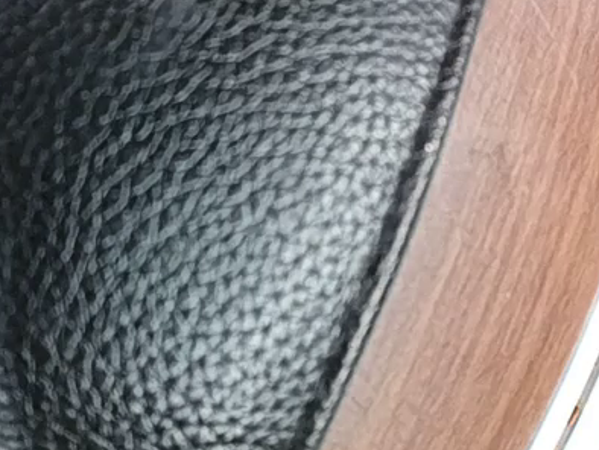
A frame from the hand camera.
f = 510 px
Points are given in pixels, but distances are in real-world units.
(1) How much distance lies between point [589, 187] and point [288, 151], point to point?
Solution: Around 10.3cm.
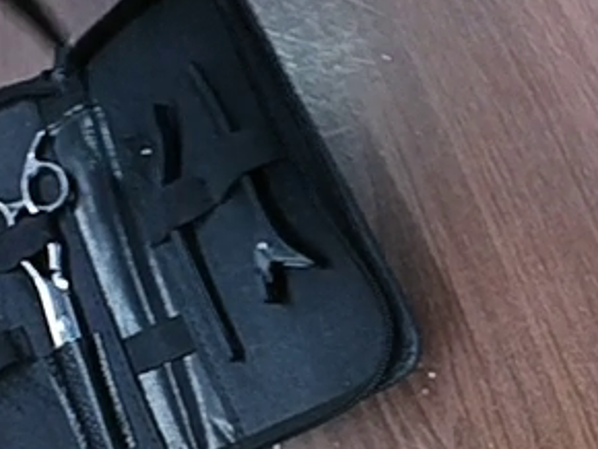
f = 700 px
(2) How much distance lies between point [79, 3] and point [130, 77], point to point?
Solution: Around 7.9cm.
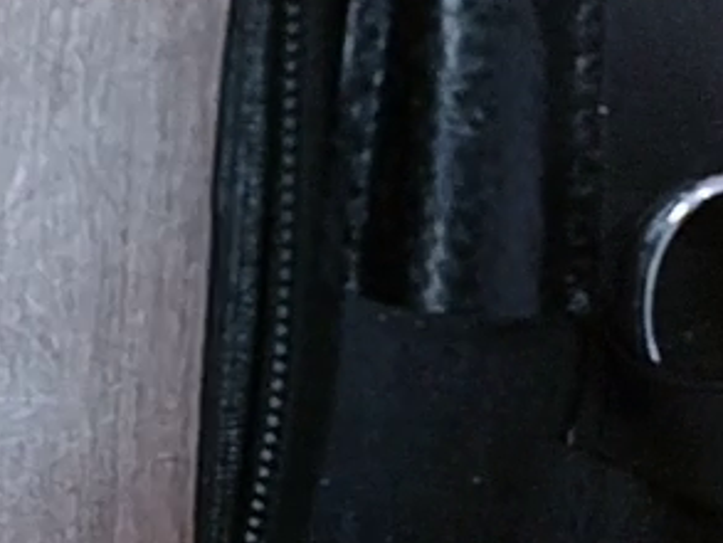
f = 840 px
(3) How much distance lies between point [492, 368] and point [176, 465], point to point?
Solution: Around 3.9cm.
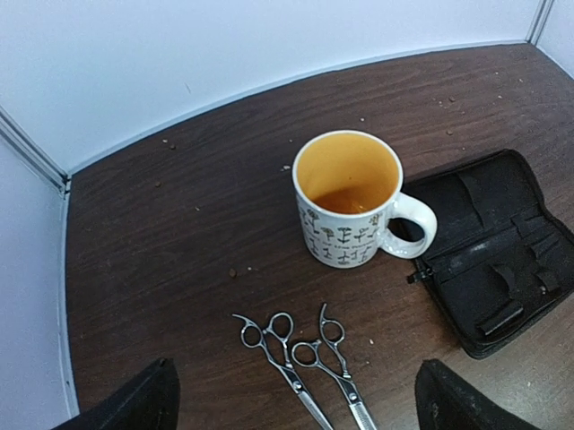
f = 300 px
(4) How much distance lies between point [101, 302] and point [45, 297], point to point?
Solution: Around 11.8cm.
